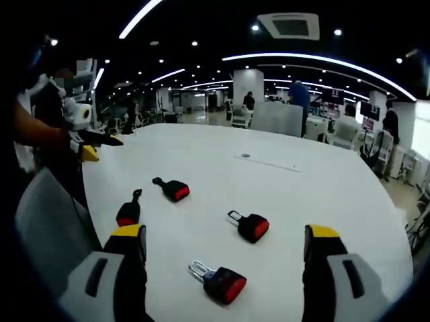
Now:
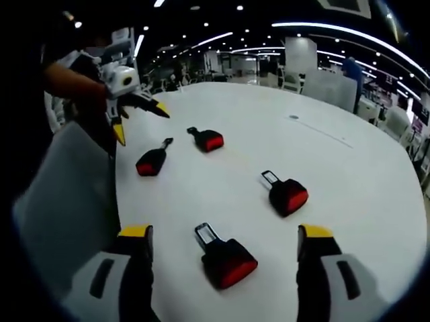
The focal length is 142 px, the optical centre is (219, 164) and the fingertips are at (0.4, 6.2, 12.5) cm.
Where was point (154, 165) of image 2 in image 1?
[133, 218]
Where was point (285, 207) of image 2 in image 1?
[253, 235]
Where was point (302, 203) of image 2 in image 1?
[265, 230]
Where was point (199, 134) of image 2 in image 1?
[166, 185]
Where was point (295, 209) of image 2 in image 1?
[261, 235]
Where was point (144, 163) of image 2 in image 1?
[124, 217]
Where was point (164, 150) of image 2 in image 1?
[137, 203]
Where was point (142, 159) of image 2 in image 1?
[120, 214]
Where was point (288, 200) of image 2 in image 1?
[254, 230]
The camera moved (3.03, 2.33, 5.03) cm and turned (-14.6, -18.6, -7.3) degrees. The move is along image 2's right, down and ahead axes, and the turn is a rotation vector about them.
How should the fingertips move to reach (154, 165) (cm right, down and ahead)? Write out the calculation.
In image 1: (133, 218)
Lens distortion: too large to triangulate
Estimated depth ~ 26.7 cm
Right of the camera ~ -13.3 cm
Down from the camera ~ 0.1 cm
Offset = (right, down, depth) - fingertips = (-13.3, 0.1, 26.7) - (0.4, 6.2, 12.5) = (-13.7, -6.1, 14.2) cm
Between the fingers? no
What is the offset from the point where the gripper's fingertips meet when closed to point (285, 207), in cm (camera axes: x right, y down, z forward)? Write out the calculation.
In image 1: (253, 235)
Lens distortion: too large to triangulate
Estimated depth ~ 17.3 cm
Right of the camera ~ 8.9 cm
Down from the camera ~ 5.8 cm
Offset = (right, down, depth) - fingertips = (8.9, 5.8, 17.3) - (0.4, 6.2, 12.5) = (8.5, -0.4, 4.8) cm
Between the fingers? no
